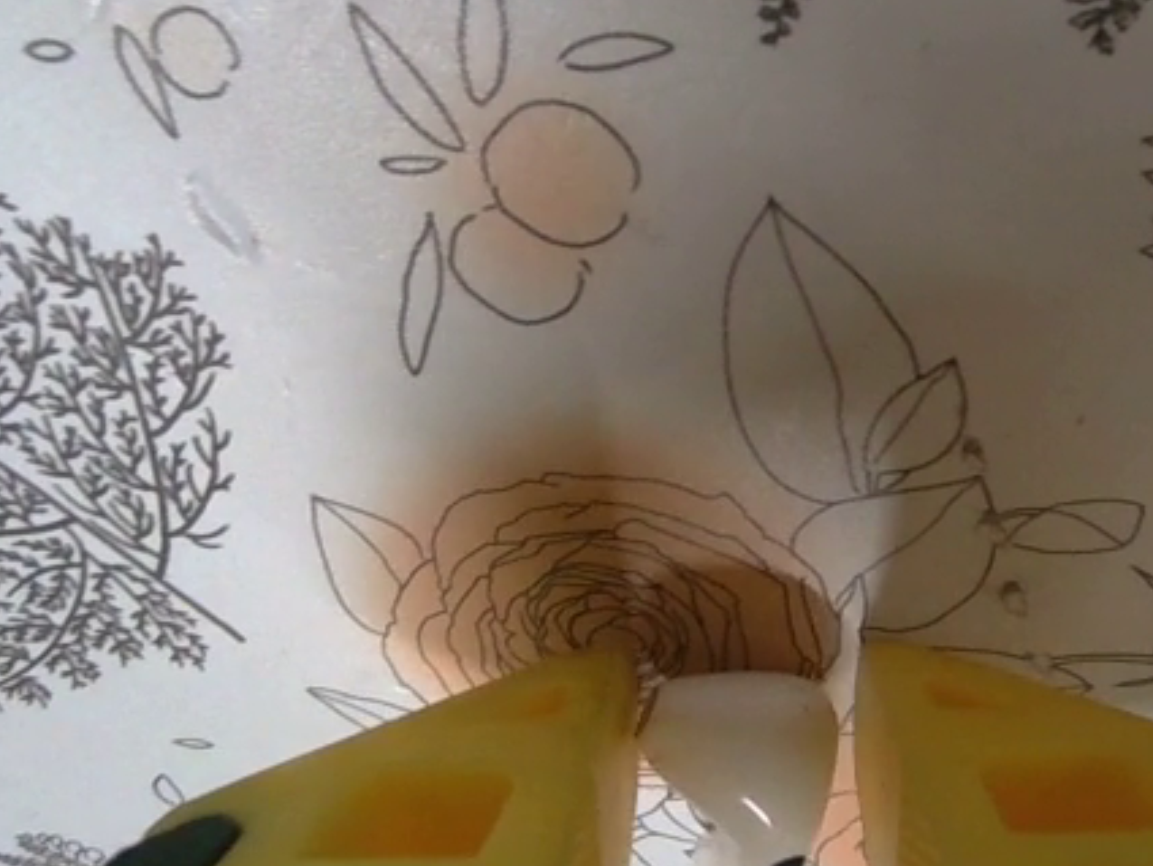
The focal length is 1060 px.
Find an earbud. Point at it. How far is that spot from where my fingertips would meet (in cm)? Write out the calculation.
Where the fingertips would meet: pixel (745, 690), depth ≈ 9.3 cm
Earbud: pixel (744, 742), depth ≈ 8.9 cm
Forward = object depth − fingertip depth = 8.9 − 9.3 = -0.4 cm
Right of the fingertips ≈ 0.0 cm
Down from the fingertips ≈ 0.3 cm
Straight-line distance = √(forward² + right² + down²) = √((-0.4)² + 0.0² + 0.3²) = 0.5 cm
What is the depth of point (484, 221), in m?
0.072
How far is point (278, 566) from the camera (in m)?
0.091
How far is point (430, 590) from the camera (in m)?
0.091
